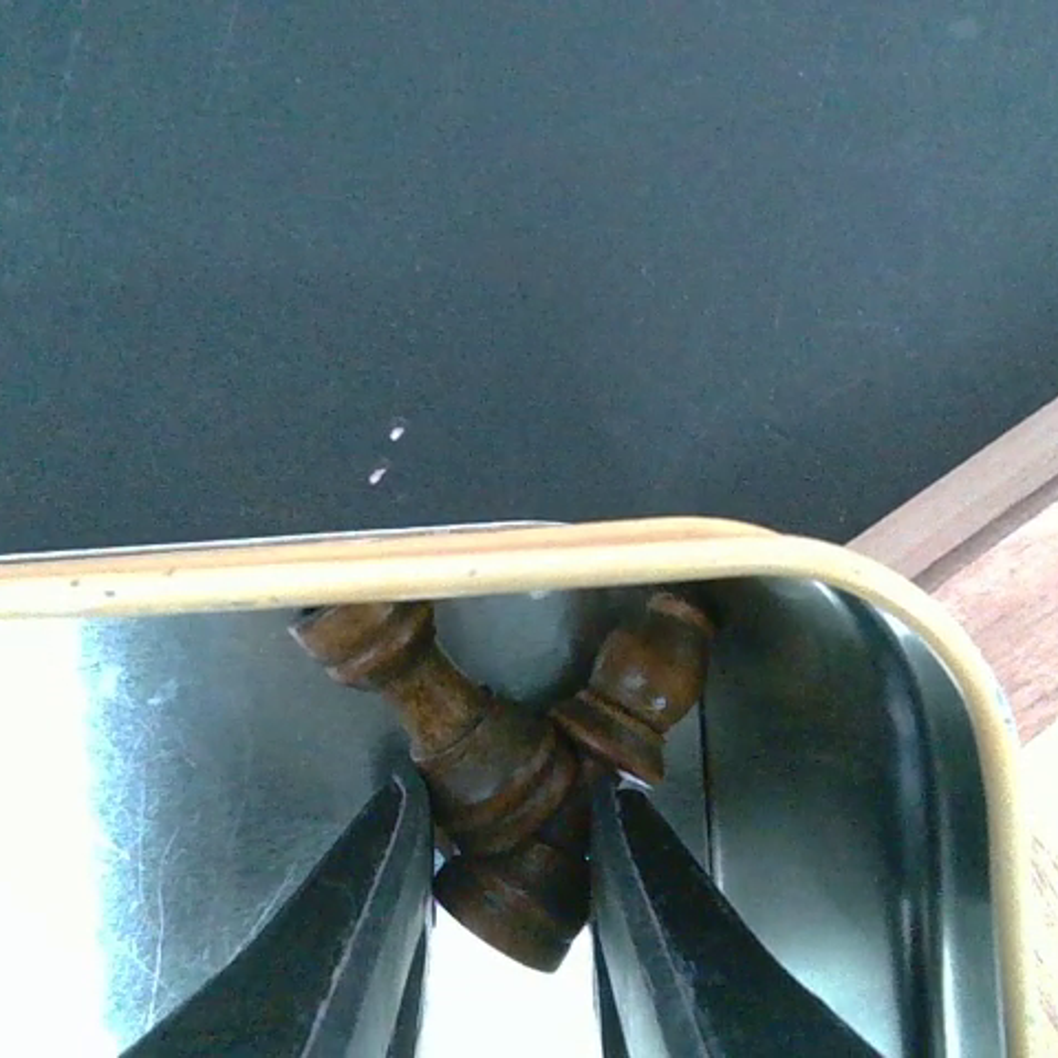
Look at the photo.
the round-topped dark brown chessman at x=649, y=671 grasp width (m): 0.011
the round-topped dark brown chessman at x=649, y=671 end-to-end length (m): 0.019
